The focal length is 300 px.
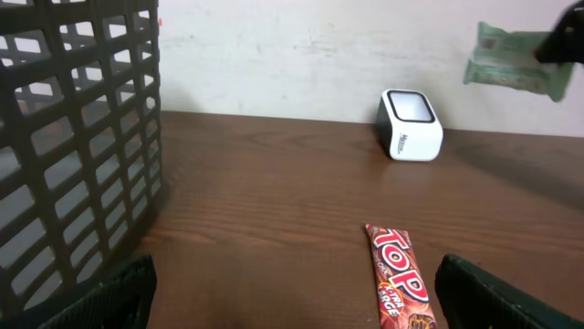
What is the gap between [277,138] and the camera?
54.1 centimetres

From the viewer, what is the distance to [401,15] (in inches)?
20.61

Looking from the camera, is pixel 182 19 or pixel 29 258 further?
pixel 182 19

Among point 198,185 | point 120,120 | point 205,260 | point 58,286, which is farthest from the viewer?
point 198,185

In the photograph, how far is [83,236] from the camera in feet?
0.661

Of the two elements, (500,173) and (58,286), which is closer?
(58,286)

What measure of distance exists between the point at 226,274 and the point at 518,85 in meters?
0.422

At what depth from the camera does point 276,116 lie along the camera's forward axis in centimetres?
62.3

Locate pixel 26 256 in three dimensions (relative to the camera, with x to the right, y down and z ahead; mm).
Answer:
(-145, 49, 158)

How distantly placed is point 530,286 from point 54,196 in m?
0.419

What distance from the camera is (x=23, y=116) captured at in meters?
0.139

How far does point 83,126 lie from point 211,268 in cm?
17.4

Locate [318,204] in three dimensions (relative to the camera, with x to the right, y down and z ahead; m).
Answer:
(0.031, 0.051, 0.390)

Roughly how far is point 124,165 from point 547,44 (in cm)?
45.9

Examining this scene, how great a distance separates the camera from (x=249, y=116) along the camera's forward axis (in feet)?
2.010

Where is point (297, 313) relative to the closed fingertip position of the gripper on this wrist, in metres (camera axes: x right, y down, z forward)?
(0.004, 0.096, 0.164)

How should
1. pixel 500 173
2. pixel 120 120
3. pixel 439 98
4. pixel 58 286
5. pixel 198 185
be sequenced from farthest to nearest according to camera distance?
pixel 439 98
pixel 500 173
pixel 198 185
pixel 120 120
pixel 58 286

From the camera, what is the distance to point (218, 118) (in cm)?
59.6

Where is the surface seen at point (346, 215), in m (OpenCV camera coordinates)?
(0.065, 0.063, 0.375)

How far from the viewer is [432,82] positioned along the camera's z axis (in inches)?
23.13

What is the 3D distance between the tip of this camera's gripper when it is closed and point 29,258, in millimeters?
159

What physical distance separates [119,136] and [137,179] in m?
0.056

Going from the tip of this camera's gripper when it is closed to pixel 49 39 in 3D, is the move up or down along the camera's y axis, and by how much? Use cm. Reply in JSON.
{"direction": "up", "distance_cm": 9.7}

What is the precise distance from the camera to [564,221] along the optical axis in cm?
39.9

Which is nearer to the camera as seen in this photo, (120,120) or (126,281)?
(126,281)

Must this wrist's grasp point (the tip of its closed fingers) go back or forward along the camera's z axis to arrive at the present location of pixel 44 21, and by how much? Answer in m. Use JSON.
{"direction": "forward", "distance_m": 0.048}

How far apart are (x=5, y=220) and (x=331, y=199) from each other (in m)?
0.320
